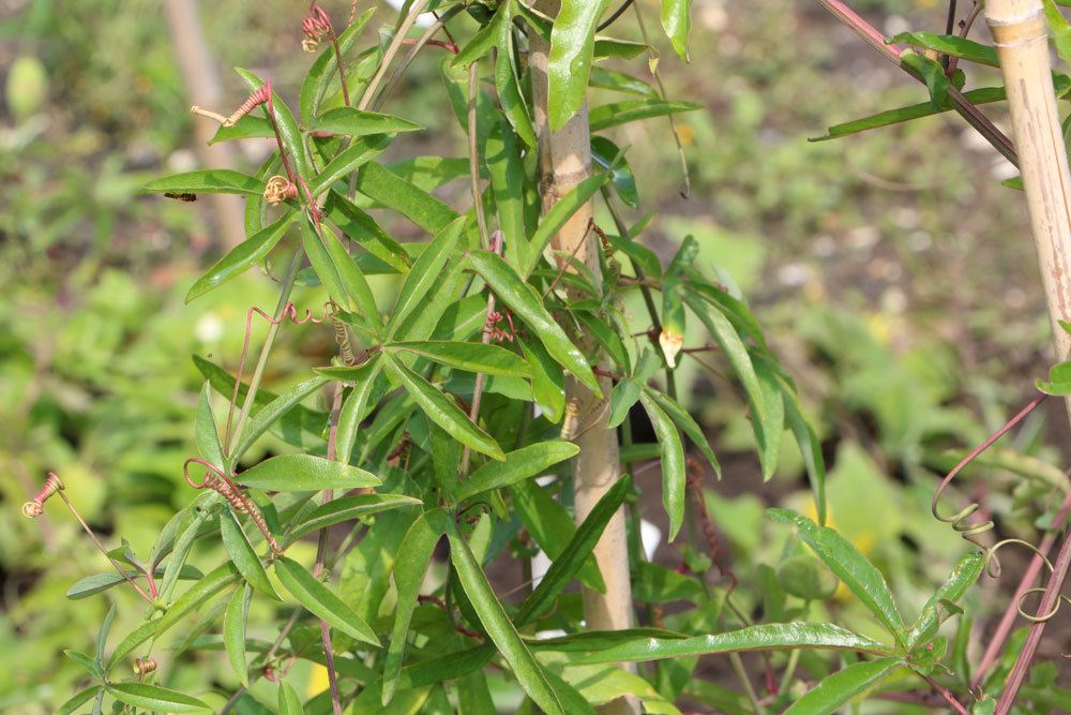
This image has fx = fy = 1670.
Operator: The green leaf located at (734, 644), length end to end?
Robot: Maybe 85 millimetres.
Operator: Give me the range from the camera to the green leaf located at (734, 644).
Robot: About 447 millimetres.
